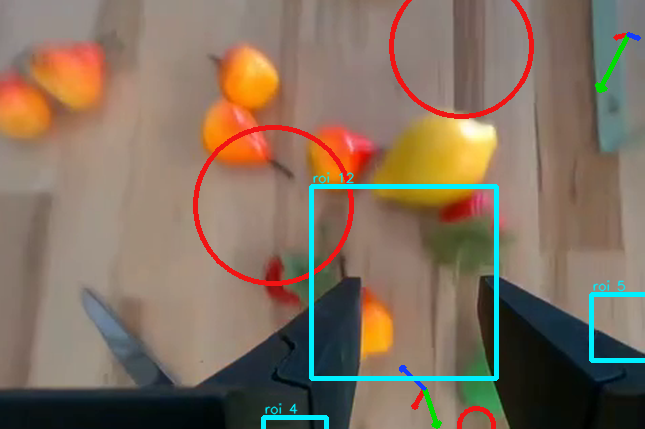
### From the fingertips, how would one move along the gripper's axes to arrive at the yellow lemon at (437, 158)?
1.3 cm right / 1.0 cm up / 10.1 cm forward.

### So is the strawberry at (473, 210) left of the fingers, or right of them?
Right.

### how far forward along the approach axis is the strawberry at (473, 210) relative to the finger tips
~9.6 cm.

